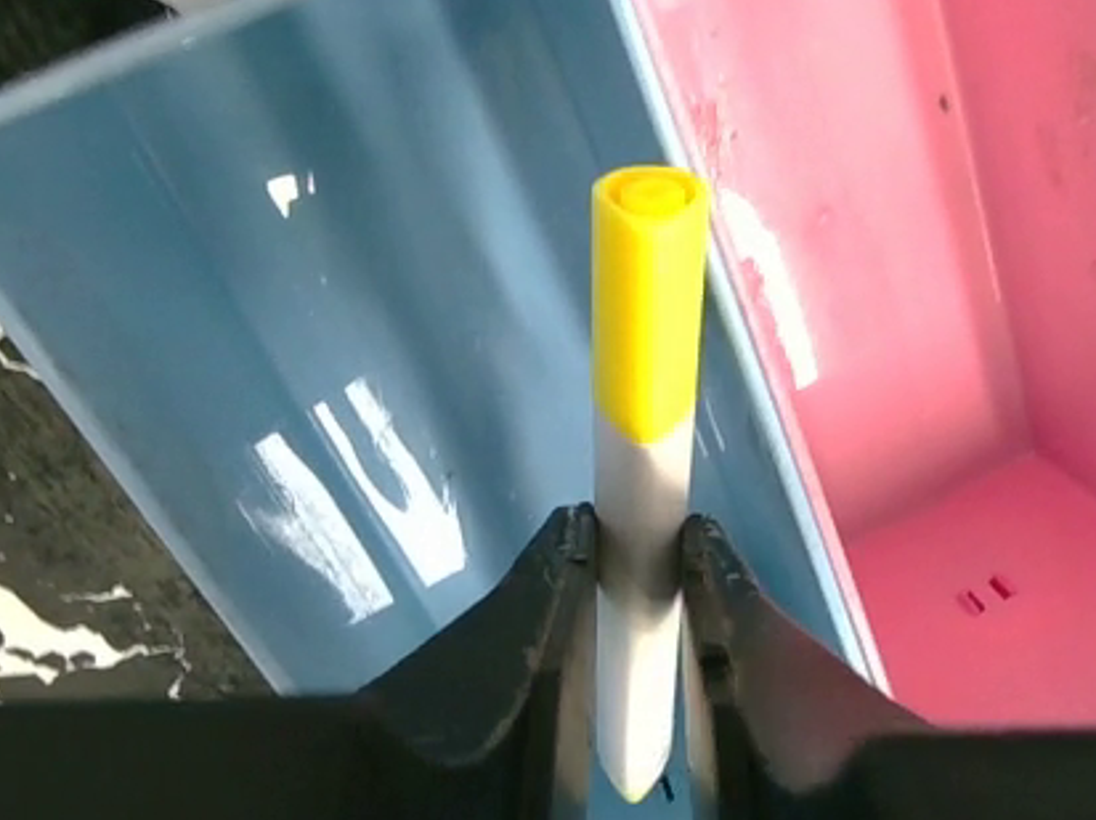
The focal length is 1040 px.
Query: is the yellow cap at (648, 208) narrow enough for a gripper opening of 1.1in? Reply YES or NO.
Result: YES.
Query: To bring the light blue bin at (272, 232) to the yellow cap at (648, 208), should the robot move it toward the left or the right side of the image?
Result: Right.
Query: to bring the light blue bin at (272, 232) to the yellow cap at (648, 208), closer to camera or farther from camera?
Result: Closer.
